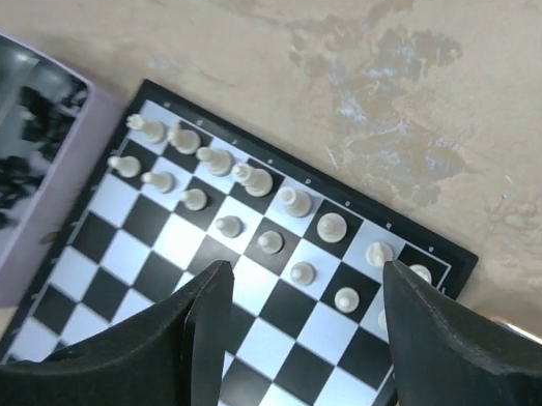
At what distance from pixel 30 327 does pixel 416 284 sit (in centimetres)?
34.1

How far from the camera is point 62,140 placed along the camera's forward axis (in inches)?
14.85

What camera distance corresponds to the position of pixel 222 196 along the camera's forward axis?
33.1 centimetres

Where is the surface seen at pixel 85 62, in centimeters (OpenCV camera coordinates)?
(-15.5, -11.8, 39.9)

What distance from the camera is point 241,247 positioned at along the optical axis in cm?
32.1

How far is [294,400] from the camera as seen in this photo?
11.70 inches

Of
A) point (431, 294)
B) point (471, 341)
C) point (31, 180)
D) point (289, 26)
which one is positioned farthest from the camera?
point (31, 180)

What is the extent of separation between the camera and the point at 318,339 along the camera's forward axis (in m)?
0.30

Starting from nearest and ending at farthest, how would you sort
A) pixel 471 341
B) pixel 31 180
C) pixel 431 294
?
pixel 471 341 < pixel 431 294 < pixel 31 180

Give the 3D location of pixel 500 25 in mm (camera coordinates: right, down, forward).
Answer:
(163, -126, 310)

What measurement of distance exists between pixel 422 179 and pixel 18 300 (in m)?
0.32

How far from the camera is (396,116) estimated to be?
0.32 m

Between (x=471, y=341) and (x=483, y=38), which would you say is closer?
(x=471, y=341)

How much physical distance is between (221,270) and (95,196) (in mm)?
258

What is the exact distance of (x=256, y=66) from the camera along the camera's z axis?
1.168 ft

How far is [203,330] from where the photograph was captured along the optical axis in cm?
10.7

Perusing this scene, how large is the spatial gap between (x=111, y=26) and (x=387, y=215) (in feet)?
0.92

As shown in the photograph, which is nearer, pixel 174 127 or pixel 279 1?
pixel 174 127

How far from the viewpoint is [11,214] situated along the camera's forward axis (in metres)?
0.40

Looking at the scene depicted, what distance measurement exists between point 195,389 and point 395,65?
288mm

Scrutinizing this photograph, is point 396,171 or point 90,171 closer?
point 396,171

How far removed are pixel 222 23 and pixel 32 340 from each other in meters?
0.29

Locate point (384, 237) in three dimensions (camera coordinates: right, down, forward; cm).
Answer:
(7.7, 2.3, 29.5)
